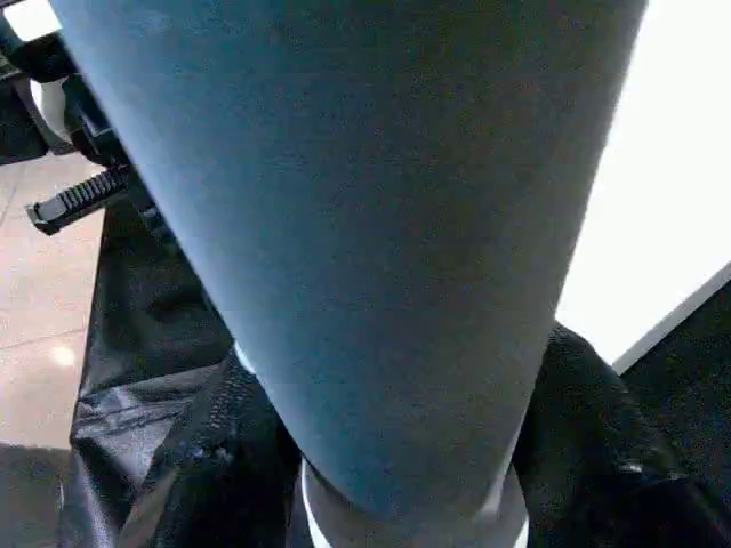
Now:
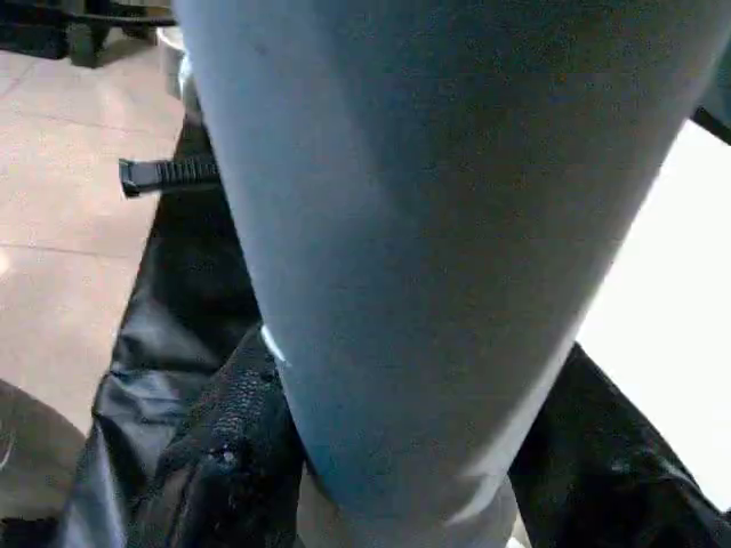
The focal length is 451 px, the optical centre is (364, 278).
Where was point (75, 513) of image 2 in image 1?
[67, 527]
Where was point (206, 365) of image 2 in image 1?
[165, 367]
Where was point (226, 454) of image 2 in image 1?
on the gripper
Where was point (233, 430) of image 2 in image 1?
on the gripper
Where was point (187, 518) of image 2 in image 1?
on the gripper
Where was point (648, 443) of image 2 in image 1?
on the gripper
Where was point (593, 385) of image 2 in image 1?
on the gripper
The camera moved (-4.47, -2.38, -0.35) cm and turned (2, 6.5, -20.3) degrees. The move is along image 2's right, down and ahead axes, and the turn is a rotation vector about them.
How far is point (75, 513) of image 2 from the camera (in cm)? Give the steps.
In image 1: (67, 527)
Lens distortion: small
Corrected for the turn = (67, 527) rotated by (-2, -6.5, 20.3) degrees = (-100, 431)
Disparity in x = -100 − 75 = -175 px
Pixels from centre = -100 − 364 = -464 px
Depth = (focal length × move right − pixels from centre × move ahead) ÷ disparity = (451 × (-4.47) − (-464) × (-0.35)) ÷ (-175) = (-2015.97 − 162.4) ÷ (-175) = -2178.37 ÷ (-175) = 12.4 cm
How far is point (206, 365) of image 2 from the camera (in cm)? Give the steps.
In image 1: (165, 367)
Lens distortion: small
Corrected for the turn = (165, 367) rotated by (-2, -6.5, 20.3) degrees = (77, 300)
Disparity in x = 77 − 206 = -129 px
Pixels from centre = 77 − 364 = -287 px
Depth = (focal length × move right − pixels from centre × move ahead) ÷ disparity = (451 × (-4.47) − (-287) × (-0.35)) ÷ (-129) = (-2015.97 − 100.45) ÷ (-129) = -2116.42 ÷ (-129) = 16.4 cm
